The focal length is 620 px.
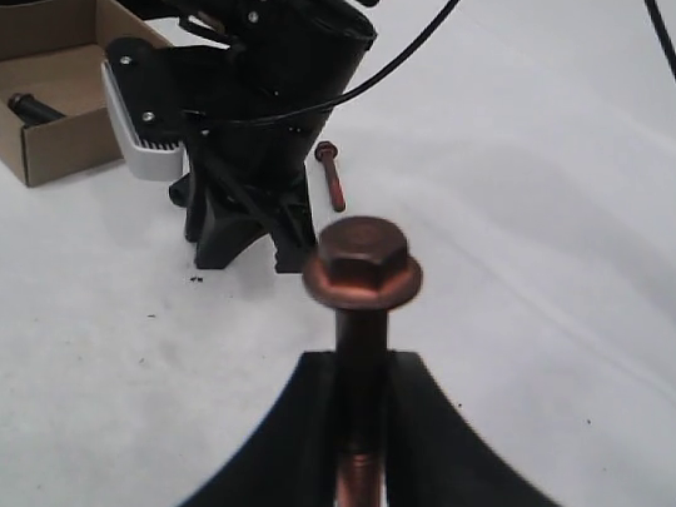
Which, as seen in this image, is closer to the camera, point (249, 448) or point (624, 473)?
point (249, 448)

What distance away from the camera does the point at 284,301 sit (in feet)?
1.317

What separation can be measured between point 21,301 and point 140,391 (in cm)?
8.9

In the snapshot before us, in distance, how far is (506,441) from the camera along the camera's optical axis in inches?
14.45

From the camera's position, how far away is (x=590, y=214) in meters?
0.559

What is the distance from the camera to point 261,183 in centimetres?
32.8

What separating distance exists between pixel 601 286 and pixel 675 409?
10.9 centimetres

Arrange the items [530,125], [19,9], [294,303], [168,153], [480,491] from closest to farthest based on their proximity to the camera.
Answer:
[480,491], [168,153], [294,303], [19,9], [530,125]

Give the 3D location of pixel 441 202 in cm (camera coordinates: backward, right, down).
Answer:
(-51.8, 8.7, -4.3)

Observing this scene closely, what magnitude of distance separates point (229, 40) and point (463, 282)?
24.6cm

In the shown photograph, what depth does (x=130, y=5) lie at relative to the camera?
64.7cm

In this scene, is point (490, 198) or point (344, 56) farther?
point (490, 198)

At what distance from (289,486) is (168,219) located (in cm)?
37.3

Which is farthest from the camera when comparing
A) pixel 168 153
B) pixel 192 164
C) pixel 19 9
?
pixel 19 9

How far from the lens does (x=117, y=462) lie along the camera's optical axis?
0.306 metres

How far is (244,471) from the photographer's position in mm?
78

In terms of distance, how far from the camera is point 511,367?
1.338 ft

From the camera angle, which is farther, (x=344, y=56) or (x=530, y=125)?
(x=530, y=125)

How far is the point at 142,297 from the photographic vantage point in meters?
0.377

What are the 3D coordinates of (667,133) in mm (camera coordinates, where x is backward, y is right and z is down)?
(-687, 371, -135)

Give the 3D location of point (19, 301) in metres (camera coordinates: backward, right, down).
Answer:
(-0.355, -0.178, 0.026)

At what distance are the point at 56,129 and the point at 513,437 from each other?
343 mm

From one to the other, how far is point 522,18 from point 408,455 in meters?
0.766
